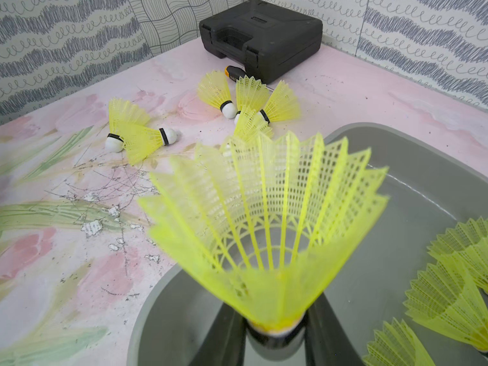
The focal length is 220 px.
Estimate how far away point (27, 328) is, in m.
0.225
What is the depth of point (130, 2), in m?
0.495
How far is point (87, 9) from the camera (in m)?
0.452
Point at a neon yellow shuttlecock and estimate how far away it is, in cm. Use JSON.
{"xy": [395, 349], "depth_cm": 19.6}
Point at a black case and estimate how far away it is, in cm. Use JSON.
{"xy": [263, 34], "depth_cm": 44.1}
